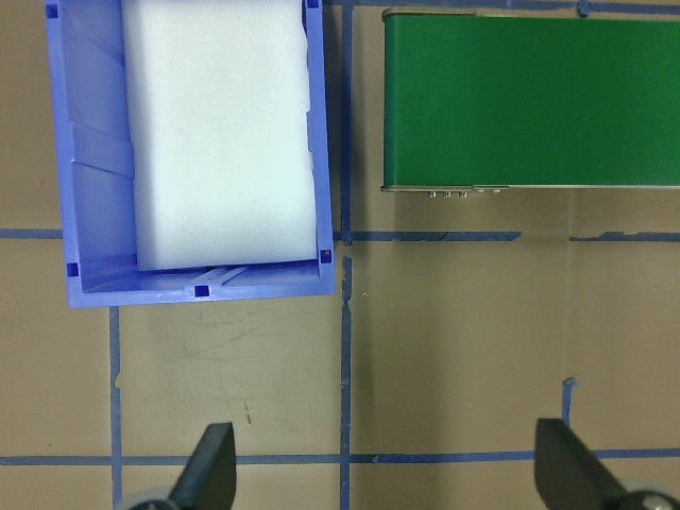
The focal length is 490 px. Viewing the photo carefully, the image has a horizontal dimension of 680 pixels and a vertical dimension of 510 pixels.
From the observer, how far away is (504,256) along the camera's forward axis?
0.518 m

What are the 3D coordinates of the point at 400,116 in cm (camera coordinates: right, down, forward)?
(4.9, -12.3, 43.5)

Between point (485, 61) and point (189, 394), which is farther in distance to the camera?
point (189, 394)

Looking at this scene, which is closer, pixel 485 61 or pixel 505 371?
pixel 485 61

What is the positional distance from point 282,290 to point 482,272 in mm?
236

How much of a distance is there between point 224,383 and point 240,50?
0.336 meters

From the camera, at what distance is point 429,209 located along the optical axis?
1.683 feet

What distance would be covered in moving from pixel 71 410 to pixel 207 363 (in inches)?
5.98

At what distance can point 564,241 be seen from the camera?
51.9 centimetres

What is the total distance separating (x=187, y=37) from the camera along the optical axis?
468 mm

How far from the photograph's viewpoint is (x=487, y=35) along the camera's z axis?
1.426 ft

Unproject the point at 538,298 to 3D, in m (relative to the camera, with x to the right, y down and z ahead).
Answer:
(0.206, 0.045, 0.522)

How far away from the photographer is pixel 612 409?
0.532 metres

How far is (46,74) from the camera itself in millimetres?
494

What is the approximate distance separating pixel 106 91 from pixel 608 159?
0.452 m

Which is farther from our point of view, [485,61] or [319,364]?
[319,364]

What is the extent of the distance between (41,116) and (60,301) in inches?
7.44

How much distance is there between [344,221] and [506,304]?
0.631ft

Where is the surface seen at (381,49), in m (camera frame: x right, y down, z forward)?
(0.038, -0.210, 0.501)

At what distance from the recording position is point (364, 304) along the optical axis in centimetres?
51.8

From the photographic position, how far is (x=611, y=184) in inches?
17.51
